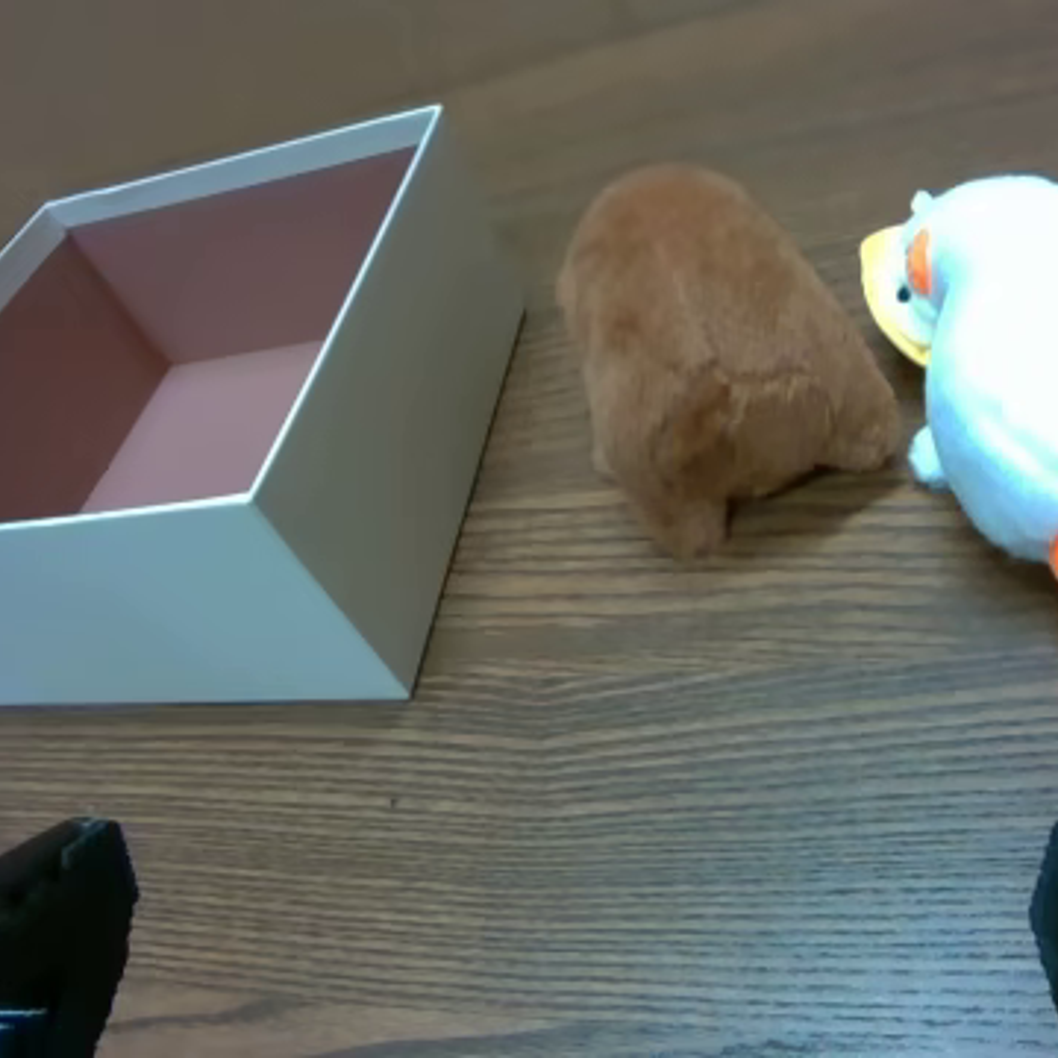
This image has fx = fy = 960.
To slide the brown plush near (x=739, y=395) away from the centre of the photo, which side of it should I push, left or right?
left
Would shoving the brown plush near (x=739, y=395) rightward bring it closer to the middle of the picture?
no
